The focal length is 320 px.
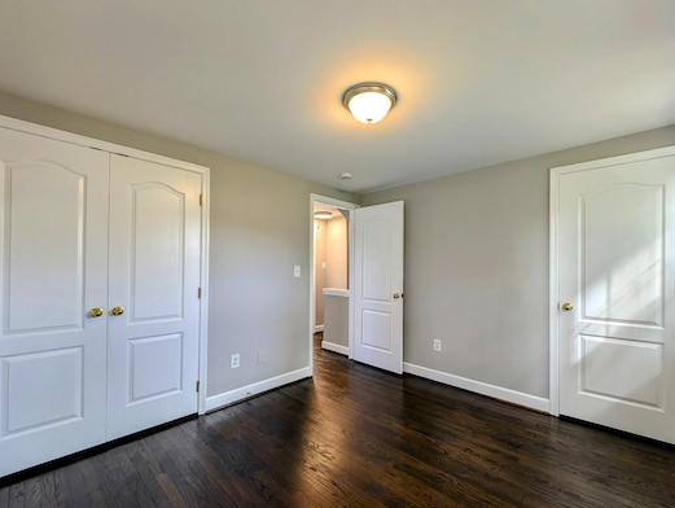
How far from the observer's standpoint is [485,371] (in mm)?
3033

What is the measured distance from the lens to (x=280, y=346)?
3374 millimetres

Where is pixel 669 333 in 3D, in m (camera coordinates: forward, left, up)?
(2.09, -2.32, -0.56)

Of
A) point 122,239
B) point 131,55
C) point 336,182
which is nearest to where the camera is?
point 131,55

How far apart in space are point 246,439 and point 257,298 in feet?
4.15

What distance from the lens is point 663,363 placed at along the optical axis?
6.90ft

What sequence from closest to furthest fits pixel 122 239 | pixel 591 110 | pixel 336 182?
pixel 591 110, pixel 122 239, pixel 336 182

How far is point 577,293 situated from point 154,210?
3.40m

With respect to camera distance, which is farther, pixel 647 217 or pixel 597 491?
pixel 647 217

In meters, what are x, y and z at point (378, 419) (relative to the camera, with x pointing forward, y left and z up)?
(2.60, -0.35, -1.38)

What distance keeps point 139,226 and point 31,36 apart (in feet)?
3.92

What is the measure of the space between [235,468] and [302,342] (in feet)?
5.40

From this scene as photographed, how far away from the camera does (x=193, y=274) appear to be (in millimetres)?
2734

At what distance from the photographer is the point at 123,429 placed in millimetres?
2342

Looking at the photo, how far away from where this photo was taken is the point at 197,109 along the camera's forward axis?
214 cm

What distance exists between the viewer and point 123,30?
147 centimetres

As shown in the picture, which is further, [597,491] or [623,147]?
[623,147]

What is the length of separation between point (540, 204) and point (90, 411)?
3802 mm

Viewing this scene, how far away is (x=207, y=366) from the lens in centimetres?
280

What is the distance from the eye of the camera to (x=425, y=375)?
138 inches

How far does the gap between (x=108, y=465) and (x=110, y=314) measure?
964mm

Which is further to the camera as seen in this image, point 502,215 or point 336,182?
point 336,182

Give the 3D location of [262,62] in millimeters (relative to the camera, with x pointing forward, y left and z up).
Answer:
(1640, 363, 938)
